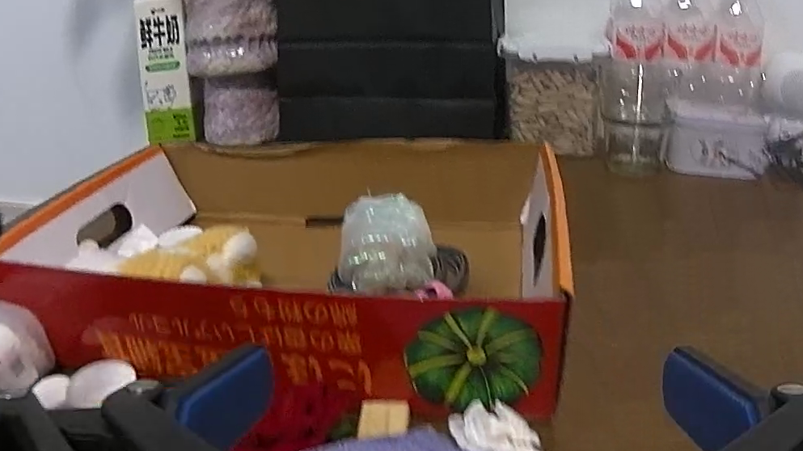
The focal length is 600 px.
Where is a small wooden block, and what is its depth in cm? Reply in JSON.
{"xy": [383, 417], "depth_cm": 26.3}
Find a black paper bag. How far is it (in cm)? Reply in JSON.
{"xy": [389, 5], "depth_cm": 64.1}
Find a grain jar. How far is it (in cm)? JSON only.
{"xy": [551, 96], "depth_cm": 65.1}
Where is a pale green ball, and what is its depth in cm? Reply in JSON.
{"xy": [383, 242], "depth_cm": 35.3}
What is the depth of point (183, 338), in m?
0.270
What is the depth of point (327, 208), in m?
0.496
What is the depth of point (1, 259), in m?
0.268
